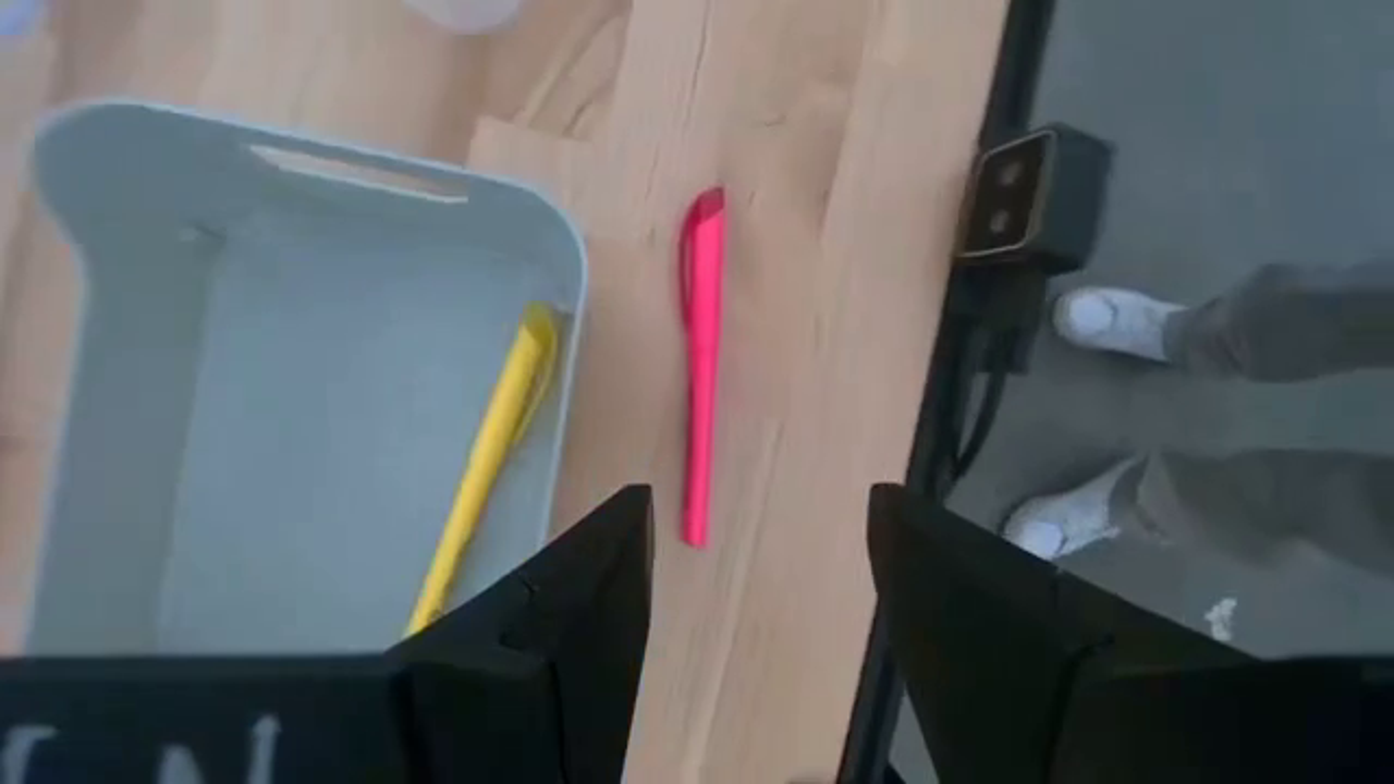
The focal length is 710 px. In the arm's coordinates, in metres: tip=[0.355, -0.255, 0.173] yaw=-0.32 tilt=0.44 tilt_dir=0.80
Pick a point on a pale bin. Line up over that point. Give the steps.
Pale bin: at (306, 414)
Spot straight below the gripper: (641, 466)
Error right in the picture ≈ -0.123 m
Error up in the picture ≈ 0.019 m
Picture right, in the arm's axes = (cos(yaw), sin(yaw)) = (cos(-0.32), sin(-0.32)) = (0.949, -0.315)
Picture up, in the arm's axes = (-sin(yaw), cos(yaw)) = (0.315, 0.949)
Move = error right * picture right + error up * picture up = -0.123 * (0.949, -0.315) + 0.019 * (0.315, 0.949) = (-0.111, 0.057) m
Target = tip + move = (0.355, -0.255) + (-0.111, 0.057) = (0.244, -0.198) m
Distance to move = sqrt((-0.111)^2 + 0.057^2) = 0.125 m
Lined up already (within 0.02 m)? 0.125 >= 0.02, so no
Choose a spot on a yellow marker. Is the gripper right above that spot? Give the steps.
Yellow marker: at (491, 462)
Spot straight below the gripper: (641, 466)
Error right in the picture ≈ -0.057 m
Error up in the picture ≈ 0.002 m
Picture right, in the arm's axes = (cos(yaw), sin(yaw)) = (cos(-0.32), sin(-0.32)) = (0.949, -0.315)
Picture up, in the arm's axes = (-sin(yaw), cos(yaw)) = (0.315, 0.949)
Move = error right * picture right + error up * picture up = -0.057 * (0.949, -0.315) + 0.002 * (0.315, 0.949) = (-0.053, 0.020) m
Target = tip + move = (0.355, -0.255) + (-0.053, 0.020) = (0.302, -0.235) m
Distance to move = sqrt((-0.053)^2 + 0.020^2) = 0.057 m
Lined up (within 0.02 m)? 0.057 >= 0.02, so no
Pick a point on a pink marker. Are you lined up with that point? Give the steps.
Pink marker: at (698, 358)
Spot straight below the gripper: (641, 466)
Error right in the picture ≈ 0.021 m
Error up in the picture ≈ 0.042 m
Picture right, in the arm's axes = (cos(yaw), sin(yaw)) = (cos(-0.32), sin(-0.32)) = (0.949, -0.315)
Picture up, in the arm's axes = (-sin(yaw), cos(yaw)) = (0.315, 0.949)
Move = error right * picture right + error up * picture up = 0.021 * (0.949, -0.315) + 0.042 * (0.315, 0.949) = (0.033, 0.033) m
Target = tip + move = (0.355, -0.255) + (0.033, 0.033) = (0.388, -0.222) m
Distance to move = sqrt(0.033^2 + 0.033^2) = 0.047 m
Lined up (within 0.02 m)? 0.047 >= 0.02, so no
